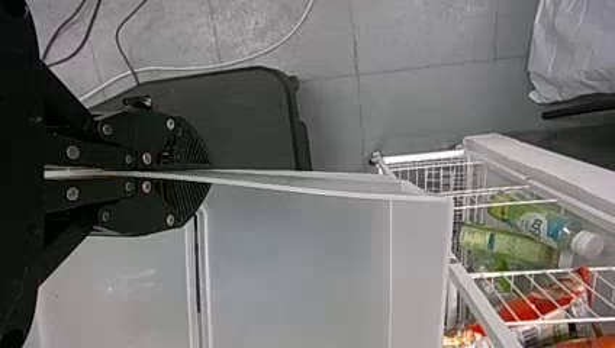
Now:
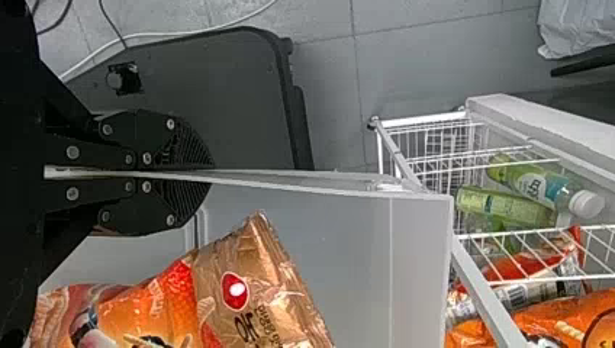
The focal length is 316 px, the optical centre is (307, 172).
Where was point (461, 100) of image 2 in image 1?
[459, 139]
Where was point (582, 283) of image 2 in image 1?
[591, 325]
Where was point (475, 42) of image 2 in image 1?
[470, 86]
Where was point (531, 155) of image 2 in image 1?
[530, 195]
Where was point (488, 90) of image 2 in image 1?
[483, 130]
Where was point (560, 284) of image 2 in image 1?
[572, 326]
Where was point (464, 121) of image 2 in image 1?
[463, 159]
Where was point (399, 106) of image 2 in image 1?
[399, 143]
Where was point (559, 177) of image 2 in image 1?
[559, 217]
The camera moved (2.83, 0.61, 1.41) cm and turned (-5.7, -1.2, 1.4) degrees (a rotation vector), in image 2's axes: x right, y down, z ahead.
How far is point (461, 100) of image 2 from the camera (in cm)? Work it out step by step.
In image 1: (459, 139)
Lens distortion: small
With the camera's turn undone = (459, 139) rotated by (5.7, 1.2, -1.4) degrees = (469, 102)
Parallax in x = 469 - 461 = 8 px, too small to triangulate
Depth: about 95.6 cm
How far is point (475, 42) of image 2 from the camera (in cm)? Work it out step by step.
In image 1: (470, 86)
Lens distortion: small
With the camera's turn undone = (470, 86) rotated by (5.7, 1.2, -1.4) degrees = (482, 46)
Parallax in x = 482 - 475 = 7 px, too small to triangulate
Depth: about 89.4 cm
